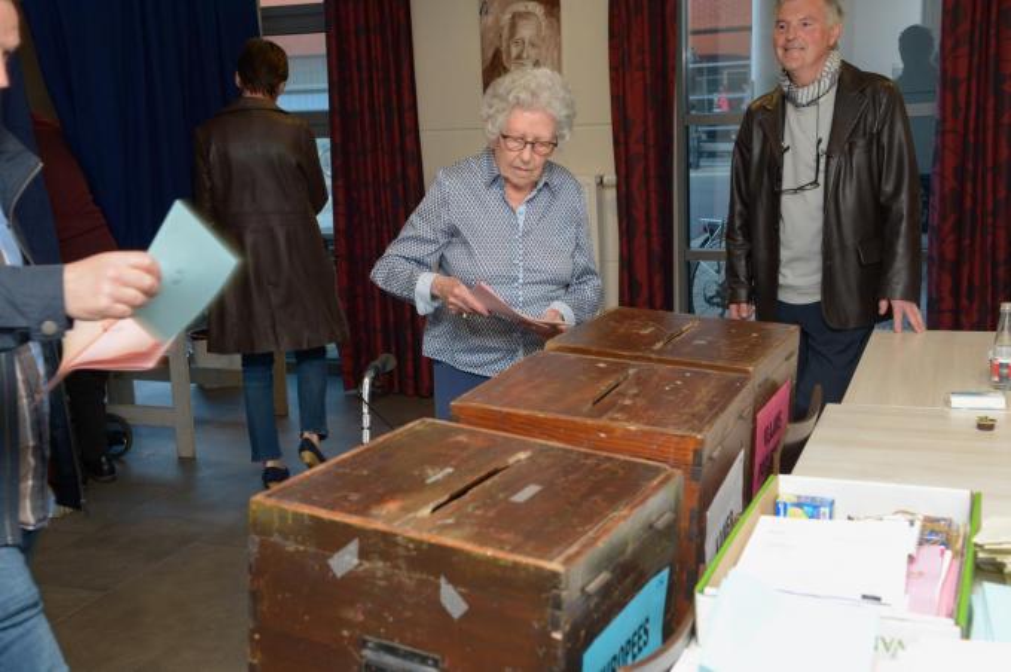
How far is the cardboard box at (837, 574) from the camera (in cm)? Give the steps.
Endpoints: (700, 579), (973, 579)
True size ≈ 32.9 cm
Apparent size = 973 − 700 = 273 px
Focal length ≈ 1050 px
Depth = focal length × true size ÷ apparent size = 1050 × 32.9 ÷ 273 = 126.5 cm
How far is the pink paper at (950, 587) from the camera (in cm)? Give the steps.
Endpoints: (955, 557), (943, 617)
True size ≈ 6.4 cm
Apparent size = √((955 − 943)² + (617 − 557)²) = 61 px
Depth = focal length × true size ÷ apparent size = 1050 × 6.4 ÷ 61 = 110.2 cm
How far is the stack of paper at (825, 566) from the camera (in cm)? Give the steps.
Endpoints: (746, 545), (908, 565)
True size ≈ 17.6 cm
Apparent size = √((908 − 746)² + (565 − 545)²) = 163 px
Depth = focal length × true size ÷ apparent size = 1050 × 17.6 ÷ 163 = 113.4 cm
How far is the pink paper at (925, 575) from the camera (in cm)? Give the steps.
Endpoints: (934, 545), (917, 613)
True size ≈ 7.5 cm
Apparent size = √((934 − 917)² + (613 − 545)²) = 70 px
Depth = focal length × true size ÷ apparent size = 1050 × 7.5 ÷ 70 = 112.5 cm
